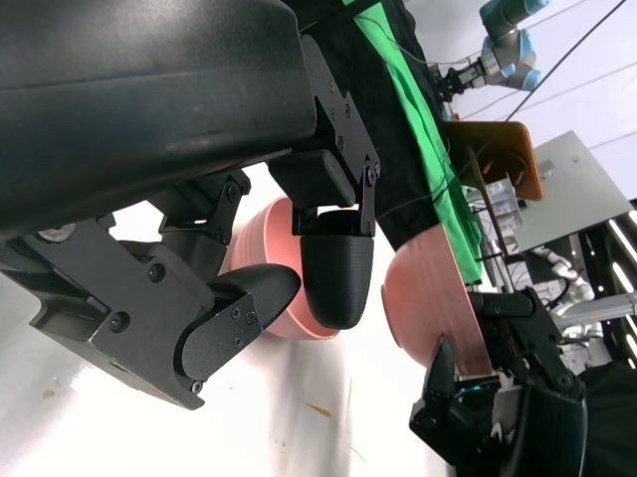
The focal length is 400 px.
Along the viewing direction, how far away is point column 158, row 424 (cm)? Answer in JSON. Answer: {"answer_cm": 23.7}
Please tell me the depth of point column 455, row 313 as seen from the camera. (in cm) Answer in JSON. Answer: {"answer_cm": 26.3}
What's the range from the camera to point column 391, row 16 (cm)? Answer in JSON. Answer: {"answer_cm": 106.7}
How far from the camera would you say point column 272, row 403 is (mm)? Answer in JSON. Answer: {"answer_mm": 332}
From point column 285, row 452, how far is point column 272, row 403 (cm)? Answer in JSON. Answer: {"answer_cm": 4.1}
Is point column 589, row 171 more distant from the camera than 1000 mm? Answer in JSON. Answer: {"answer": true}
